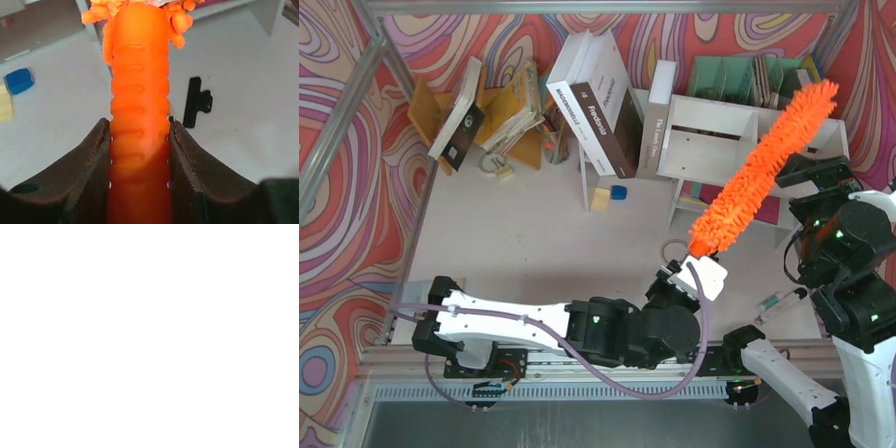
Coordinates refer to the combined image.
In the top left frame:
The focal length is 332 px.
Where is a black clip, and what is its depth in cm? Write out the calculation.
Location: (194, 100)
Opposite edges: (186, 101), (211, 105)
Size in pixels = sqrt((211 - 186)^2 + (105 - 101)^2) = 25 px
Real size: about 4.3 cm
Distance = focal length * real size / size in pixels = 332 * 4.3 / 25 = 57.1 cm
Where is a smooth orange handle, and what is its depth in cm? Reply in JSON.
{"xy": [139, 79], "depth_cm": 13.2}
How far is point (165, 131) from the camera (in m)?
0.13
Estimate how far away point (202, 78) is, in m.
0.59
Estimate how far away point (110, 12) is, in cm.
15.3
